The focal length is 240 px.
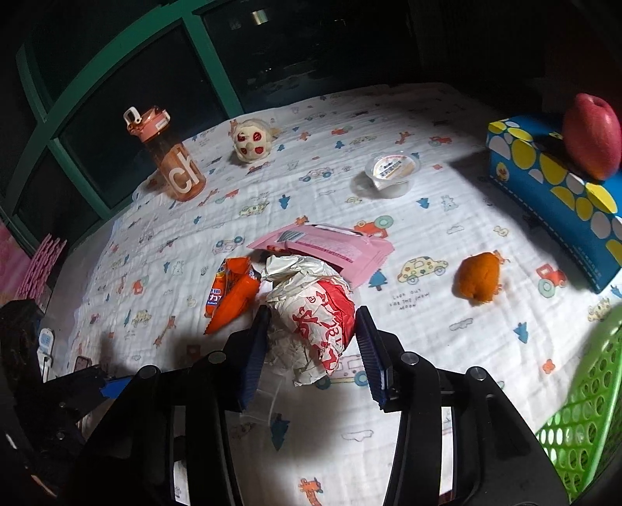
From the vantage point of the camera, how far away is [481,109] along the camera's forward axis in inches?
15.22

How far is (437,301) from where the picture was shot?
0.186 metres

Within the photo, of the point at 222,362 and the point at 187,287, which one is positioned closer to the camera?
the point at 222,362

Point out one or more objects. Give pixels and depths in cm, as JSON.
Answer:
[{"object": "crumpled red-and-white paper wrapper", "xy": [311, 311], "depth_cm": 10.4}]

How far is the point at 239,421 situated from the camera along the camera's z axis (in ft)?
0.540

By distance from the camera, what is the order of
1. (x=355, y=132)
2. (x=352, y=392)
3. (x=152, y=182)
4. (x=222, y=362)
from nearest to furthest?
(x=222, y=362), (x=352, y=392), (x=355, y=132), (x=152, y=182)

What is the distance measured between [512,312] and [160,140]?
1.874 ft

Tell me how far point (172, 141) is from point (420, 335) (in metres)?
0.500

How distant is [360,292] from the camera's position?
217 millimetres

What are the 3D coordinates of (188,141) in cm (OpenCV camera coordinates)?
(-35.6, -31.2, 56.6)

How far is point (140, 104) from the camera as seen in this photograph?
45.4 centimetres

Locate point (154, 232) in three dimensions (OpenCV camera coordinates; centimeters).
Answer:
(-33.3, -3.9, 42.4)

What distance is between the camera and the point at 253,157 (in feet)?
1.463

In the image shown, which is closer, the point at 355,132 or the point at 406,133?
the point at 406,133

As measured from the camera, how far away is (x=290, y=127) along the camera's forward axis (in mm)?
540

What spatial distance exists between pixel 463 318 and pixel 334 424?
0.134 meters

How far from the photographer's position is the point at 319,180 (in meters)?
0.350

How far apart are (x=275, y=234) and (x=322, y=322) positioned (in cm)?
17.2
